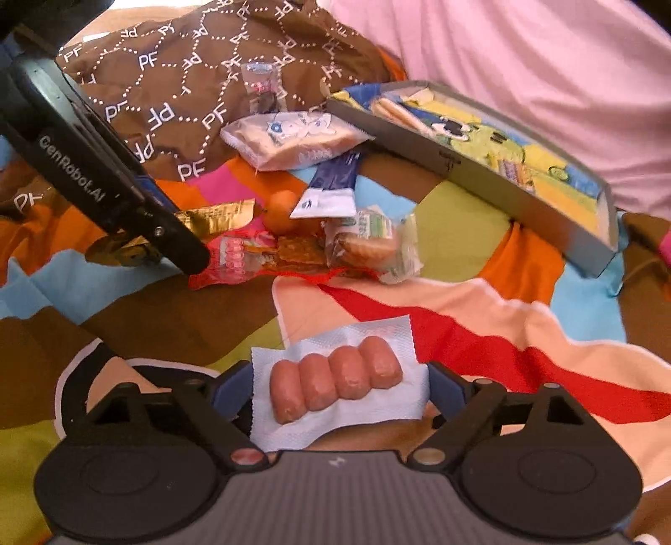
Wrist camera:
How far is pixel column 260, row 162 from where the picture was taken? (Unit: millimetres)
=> Maybe 242 millimeters.
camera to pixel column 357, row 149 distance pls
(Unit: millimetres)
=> I'd estimate 309 millimeters.
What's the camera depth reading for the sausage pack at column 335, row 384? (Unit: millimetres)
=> Its depth is about 126 millimeters.
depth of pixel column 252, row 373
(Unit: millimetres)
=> About 125 millimeters.
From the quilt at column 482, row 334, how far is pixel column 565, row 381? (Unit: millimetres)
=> Straight line: 70 millimeters.
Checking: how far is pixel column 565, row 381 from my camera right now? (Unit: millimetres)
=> Pixel column 565, row 381 sits about 149 millimeters away.
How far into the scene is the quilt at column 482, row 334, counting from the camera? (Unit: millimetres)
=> About 201 millimeters from the camera.
